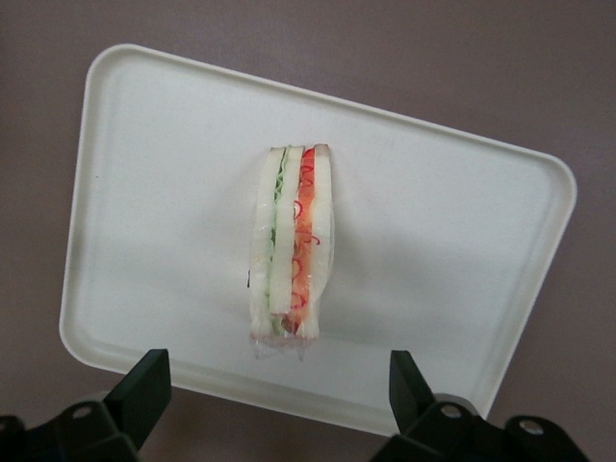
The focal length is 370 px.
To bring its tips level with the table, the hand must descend 0.15 m.
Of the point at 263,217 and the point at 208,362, the point at 208,362 is lower.
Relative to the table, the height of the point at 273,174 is 0.03 m.
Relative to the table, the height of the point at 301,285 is 0.09 m.
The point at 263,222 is 0.07 m above the table.
